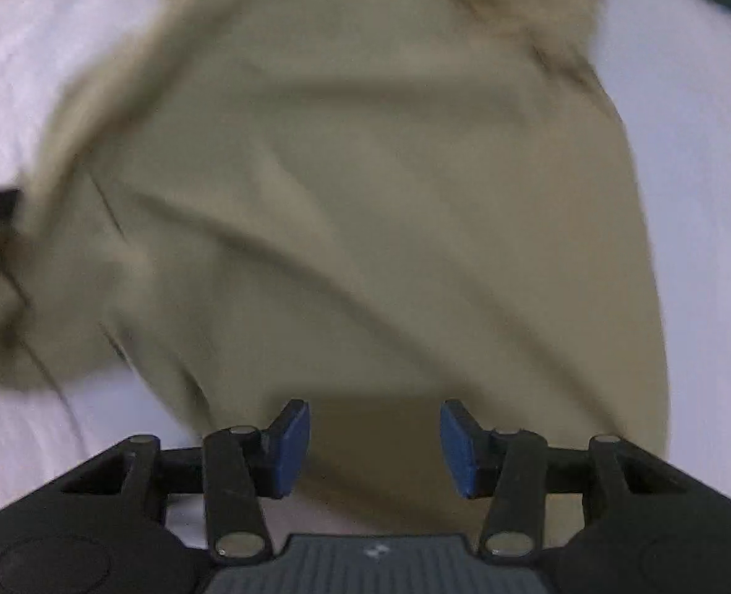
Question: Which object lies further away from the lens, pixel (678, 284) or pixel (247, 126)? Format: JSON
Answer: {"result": "pixel (247, 126)"}

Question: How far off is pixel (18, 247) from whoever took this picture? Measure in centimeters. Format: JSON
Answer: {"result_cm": 23.5}

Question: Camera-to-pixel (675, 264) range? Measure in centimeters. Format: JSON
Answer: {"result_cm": 22.0}

